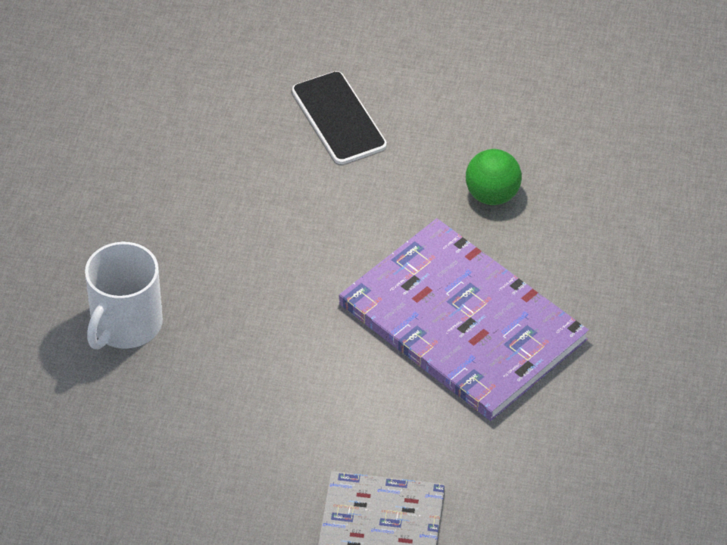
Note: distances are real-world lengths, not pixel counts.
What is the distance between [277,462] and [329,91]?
55.6cm

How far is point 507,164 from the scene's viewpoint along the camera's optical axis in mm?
3080

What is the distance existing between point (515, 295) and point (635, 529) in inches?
13.09

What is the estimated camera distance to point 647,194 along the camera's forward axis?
10.282 feet

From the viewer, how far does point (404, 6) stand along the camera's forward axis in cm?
333.5

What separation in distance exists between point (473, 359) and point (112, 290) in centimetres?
42.5

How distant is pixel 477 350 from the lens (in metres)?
2.960

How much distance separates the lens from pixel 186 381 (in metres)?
2.952

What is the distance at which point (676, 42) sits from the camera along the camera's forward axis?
329.6 cm

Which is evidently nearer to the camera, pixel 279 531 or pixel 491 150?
pixel 279 531

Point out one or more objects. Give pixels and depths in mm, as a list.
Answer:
- book [463,319]: 2989 mm
- phone [338,117]: 3201 mm

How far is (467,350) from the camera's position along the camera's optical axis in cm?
296.0

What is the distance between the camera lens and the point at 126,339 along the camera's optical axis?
2969 mm

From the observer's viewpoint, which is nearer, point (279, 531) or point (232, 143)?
point (279, 531)

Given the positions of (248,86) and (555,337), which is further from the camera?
(248,86)

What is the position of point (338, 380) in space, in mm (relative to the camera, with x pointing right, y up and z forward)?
(-29, -121, 2954)

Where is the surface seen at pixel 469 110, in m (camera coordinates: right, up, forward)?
(0.131, 0.199, 3.221)

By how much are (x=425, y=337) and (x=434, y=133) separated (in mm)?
331
